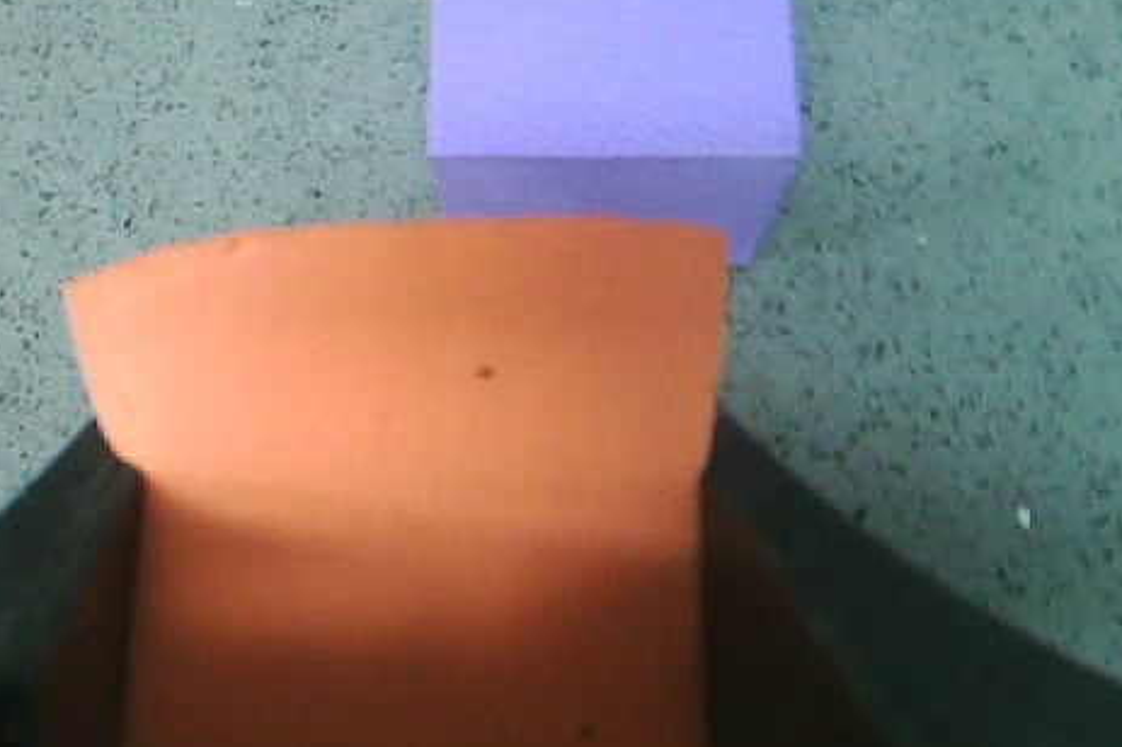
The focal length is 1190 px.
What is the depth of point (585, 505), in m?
0.097
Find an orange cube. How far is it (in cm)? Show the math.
Location: (410, 476)
Endpoints: (144, 528), (699, 528)
Span in the image = 699 - 144 = 555 px
Real span ≈ 4.6 cm
Distance = focal length · real span / span in the image = 1190 · 4.6 / 555 = 9.9 cm
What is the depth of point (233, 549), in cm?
9.8
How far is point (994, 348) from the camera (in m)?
0.233
